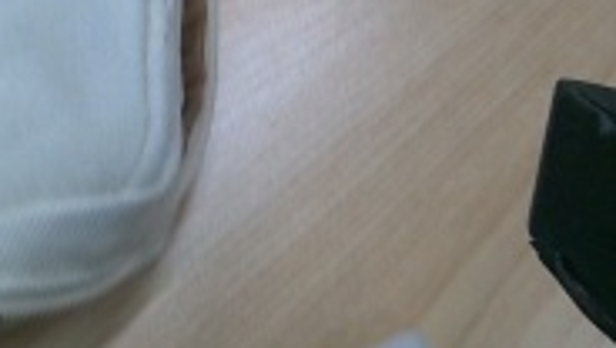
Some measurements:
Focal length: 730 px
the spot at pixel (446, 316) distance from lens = 19.0 centimeters.
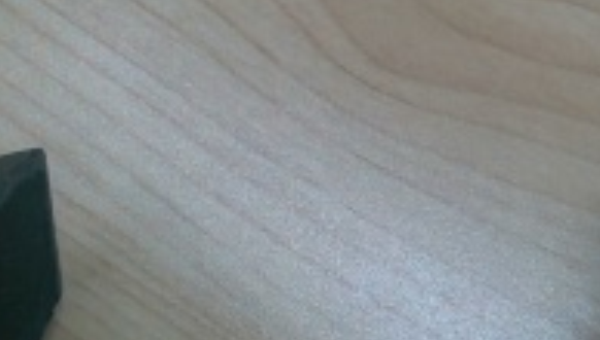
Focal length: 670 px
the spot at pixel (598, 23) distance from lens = 11.8 centimeters.
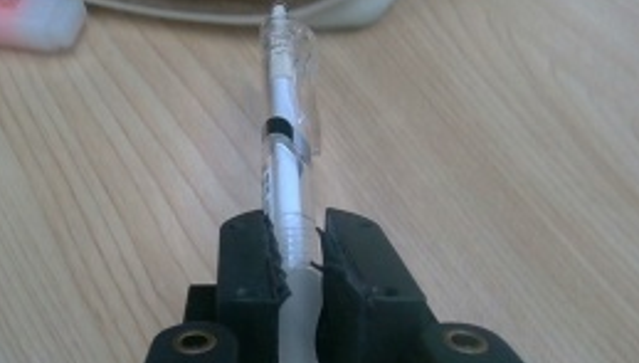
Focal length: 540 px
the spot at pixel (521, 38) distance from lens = 21.2 centimeters.
